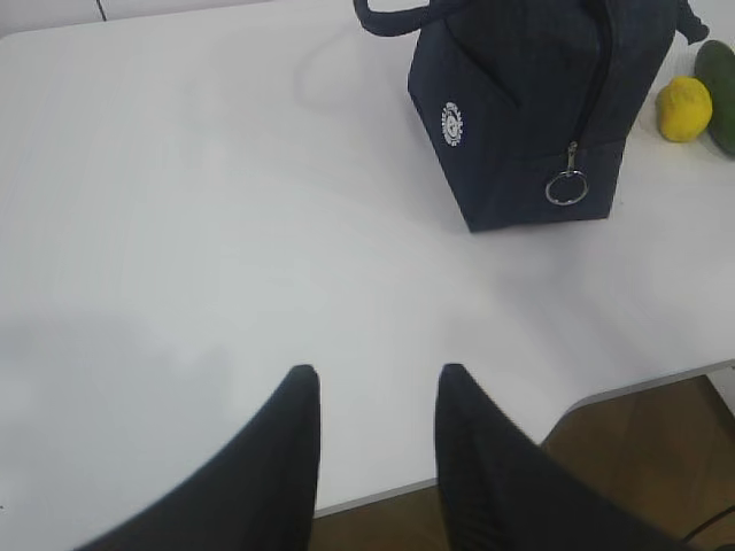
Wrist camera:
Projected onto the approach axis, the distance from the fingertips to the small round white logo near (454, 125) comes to 12.4 in.
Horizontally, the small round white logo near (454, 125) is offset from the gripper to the right.
